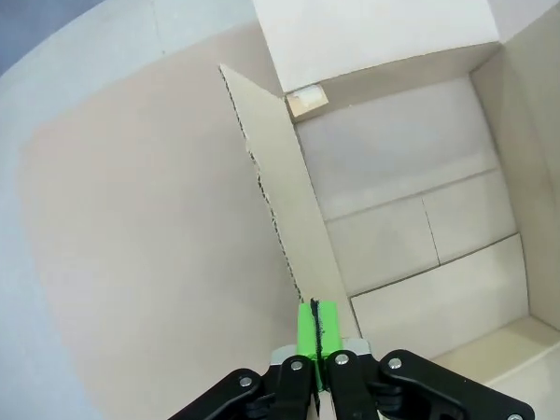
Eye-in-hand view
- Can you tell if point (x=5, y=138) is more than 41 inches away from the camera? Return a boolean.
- False
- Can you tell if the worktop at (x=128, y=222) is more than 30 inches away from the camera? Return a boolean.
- False
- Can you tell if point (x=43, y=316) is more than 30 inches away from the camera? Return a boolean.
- False
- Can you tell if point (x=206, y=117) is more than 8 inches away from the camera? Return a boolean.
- True
